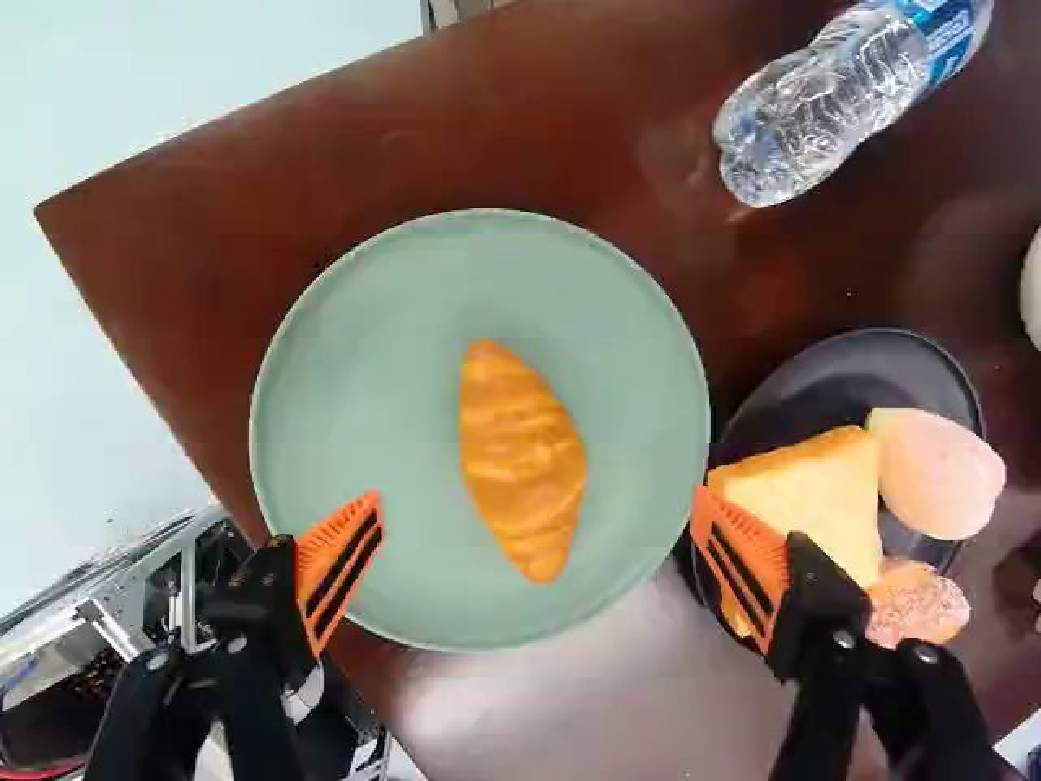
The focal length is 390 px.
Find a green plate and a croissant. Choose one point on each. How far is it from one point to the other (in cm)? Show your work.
Green plate: pixel (352, 415), depth ≈ 21.3 cm
Croissant: pixel (522, 454), depth ≈ 19.5 cm
Offset across the image ≈ 9.6 cm
Depth offset = 21.3 − 19.5 = 1.8 cm
Total distance = √(offset across the image² + depth offset²) = √(9.6² + 1.8²) = 9.8 cm
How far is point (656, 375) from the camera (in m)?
0.24
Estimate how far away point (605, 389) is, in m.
0.24
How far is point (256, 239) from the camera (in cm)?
19.6
